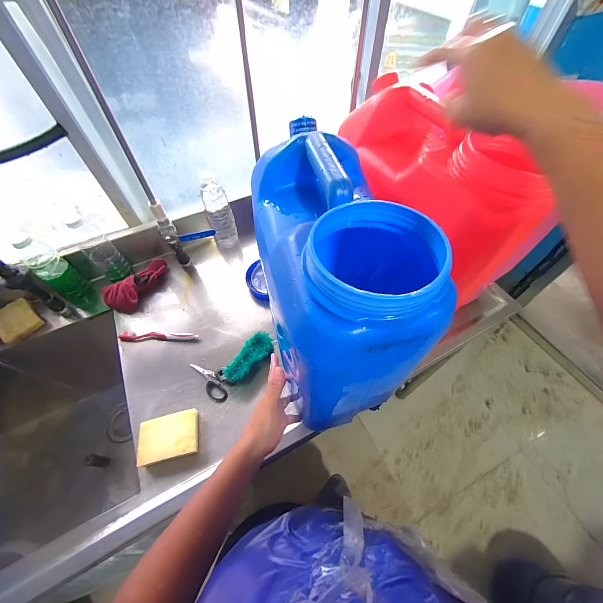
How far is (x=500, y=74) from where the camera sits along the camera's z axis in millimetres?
220

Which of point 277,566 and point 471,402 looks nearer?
point 277,566

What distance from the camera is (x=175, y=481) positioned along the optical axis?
1.700 feet

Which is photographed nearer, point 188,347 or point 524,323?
point 188,347

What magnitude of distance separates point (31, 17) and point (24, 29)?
33mm

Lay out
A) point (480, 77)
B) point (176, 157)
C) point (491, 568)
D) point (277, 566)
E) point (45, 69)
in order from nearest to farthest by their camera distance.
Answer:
point (480, 77) < point (277, 566) < point (45, 69) < point (176, 157) < point (491, 568)

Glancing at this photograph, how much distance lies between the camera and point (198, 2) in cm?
50.7

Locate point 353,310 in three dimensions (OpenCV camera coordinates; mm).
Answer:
(39, 6, 207)

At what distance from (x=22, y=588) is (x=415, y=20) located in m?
1.340

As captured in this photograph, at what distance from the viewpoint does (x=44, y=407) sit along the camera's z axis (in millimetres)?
953

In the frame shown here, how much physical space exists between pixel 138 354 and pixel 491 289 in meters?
0.857

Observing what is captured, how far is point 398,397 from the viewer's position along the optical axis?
1.329m

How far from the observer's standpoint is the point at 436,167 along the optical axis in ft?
1.134

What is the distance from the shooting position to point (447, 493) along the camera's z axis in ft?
3.827

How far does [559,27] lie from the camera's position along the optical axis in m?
0.841

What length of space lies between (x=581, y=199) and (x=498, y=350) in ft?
5.180

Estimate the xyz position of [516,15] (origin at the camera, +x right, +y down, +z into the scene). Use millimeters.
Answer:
(612, -814, 767)

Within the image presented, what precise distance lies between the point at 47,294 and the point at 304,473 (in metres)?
1.118

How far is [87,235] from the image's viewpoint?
0.784 m

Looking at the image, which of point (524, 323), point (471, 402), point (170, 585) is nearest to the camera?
point (170, 585)

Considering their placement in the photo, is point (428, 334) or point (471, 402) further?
point (471, 402)

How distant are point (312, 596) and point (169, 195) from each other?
32.77 inches

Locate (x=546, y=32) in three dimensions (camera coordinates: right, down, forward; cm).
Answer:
(78.9, -86.8, 87.1)
